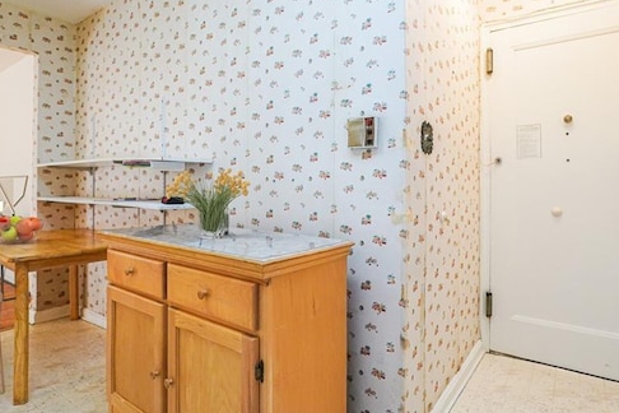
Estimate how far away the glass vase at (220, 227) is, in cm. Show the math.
Edges: (200, 223), (229, 223)
Real size ≈ 11.7 cm
Apparent size = 229 - 200 = 29 px
Focal length ≈ 400 px
Depth = focal length * real size / apparent size = 400 * 11.7 / 29 = 161.4 cm
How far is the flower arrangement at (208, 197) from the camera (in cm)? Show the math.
Edges: (167, 191), (249, 191)
Real size ≈ 33.0 cm
Apparent size = 249 - 167 = 82 px
Depth = focal length * real size / apparent size = 400 * 33.0 / 82 = 161.0 cm
